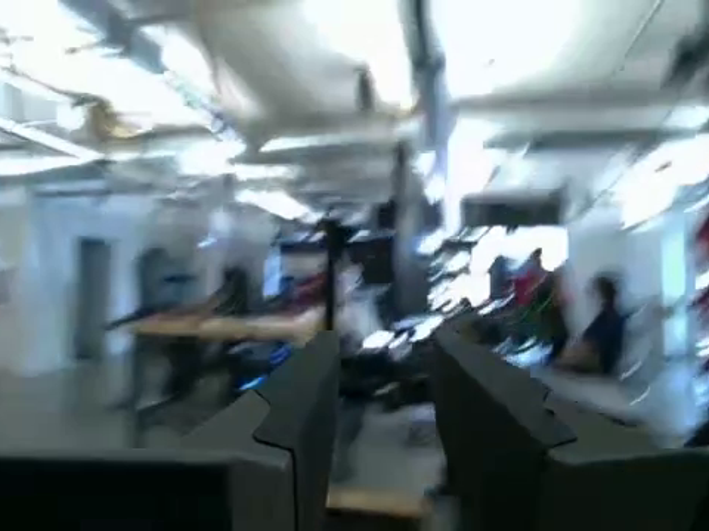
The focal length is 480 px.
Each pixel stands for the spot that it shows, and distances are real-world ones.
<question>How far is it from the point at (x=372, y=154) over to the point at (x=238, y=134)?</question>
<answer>About 4.1 ft.</answer>
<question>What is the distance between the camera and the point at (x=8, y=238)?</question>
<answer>About 14.6 ft.</answer>
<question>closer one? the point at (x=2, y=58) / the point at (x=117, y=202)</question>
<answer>The point at (x=2, y=58).</answer>
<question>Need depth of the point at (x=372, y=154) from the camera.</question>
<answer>About 13.5 ft.</answer>
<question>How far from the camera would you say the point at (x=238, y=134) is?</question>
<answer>About 14.1 ft.</answer>
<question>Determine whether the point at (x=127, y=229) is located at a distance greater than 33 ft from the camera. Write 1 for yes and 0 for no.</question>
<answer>0</answer>
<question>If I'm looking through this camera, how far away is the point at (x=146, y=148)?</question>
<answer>About 14.2 ft.</answer>
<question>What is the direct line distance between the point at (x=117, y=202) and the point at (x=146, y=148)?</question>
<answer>About 2.3 ft.</answer>
